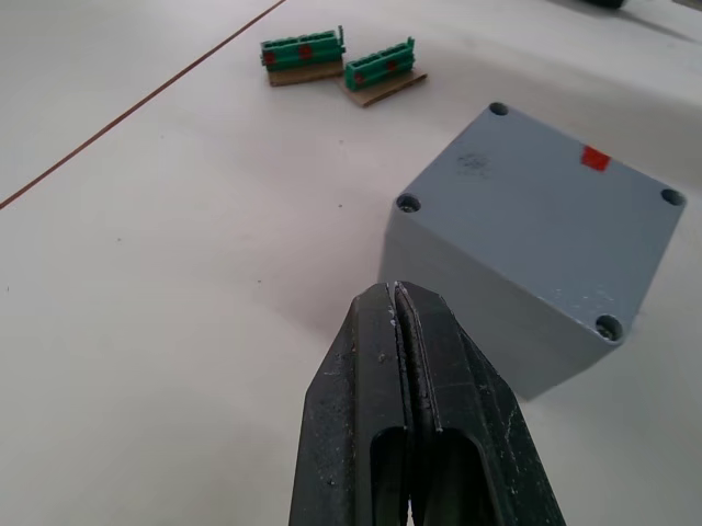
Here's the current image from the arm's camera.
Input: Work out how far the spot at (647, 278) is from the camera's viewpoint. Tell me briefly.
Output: Around 0.126 m.
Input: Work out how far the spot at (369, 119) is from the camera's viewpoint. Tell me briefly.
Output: Around 0.245 m.
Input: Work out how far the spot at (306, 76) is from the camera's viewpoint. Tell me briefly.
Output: Around 0.253 m.
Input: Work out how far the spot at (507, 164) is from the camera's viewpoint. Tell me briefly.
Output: Around 0.150 m.
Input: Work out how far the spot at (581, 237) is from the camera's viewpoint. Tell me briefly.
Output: Around 0.134 m.
